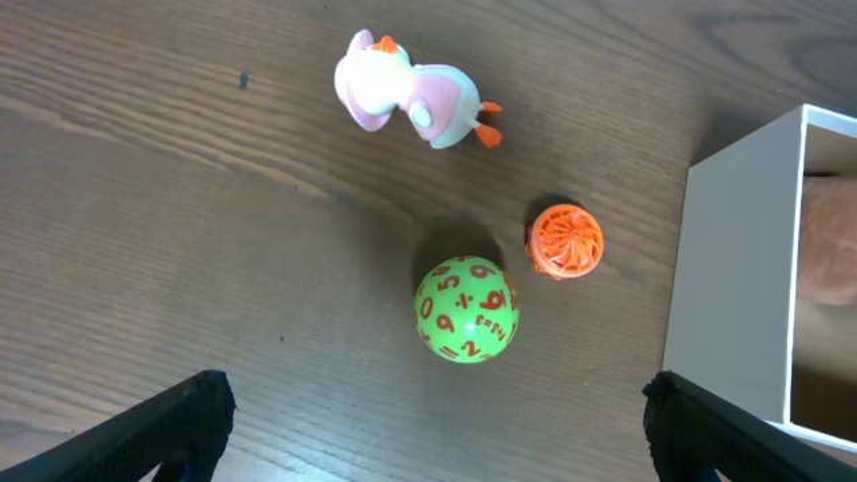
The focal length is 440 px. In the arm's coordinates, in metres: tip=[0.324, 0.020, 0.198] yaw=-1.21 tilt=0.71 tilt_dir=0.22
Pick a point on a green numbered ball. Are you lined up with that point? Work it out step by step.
Green numbered ball: pixel (465, 305)
Where the gripper would land if it went straight down: (392, 365)
Gap right in the picture ≈ 0.038 m
Gap up in the picture ≈ 0.035 m
Picture right, in the arm's axes = (cos(yaw), sin(yaw)) = (cos(-1.21), sin(-1.21)) = (0.353, -0.936)
Picture up, in the arm's axes = (-sin(yaw), cos(yaw)) = (0.936, 0.353)
Move = gap right × picture right + gap up × picture up = 0.038 × (0.353, -0.936) + 0.035 × (0.936, 0.353) = (0.046, -0.023) m
New position = tip + move = (0.324, 0.020) + (0.046, -0.023) = (0.370, -0.003) m
Distance to move = √(0.046² + (-0.023)²) = 0.051 m
Lined up (within 0.02 m)? 0.051 ≥ 0.02, so no
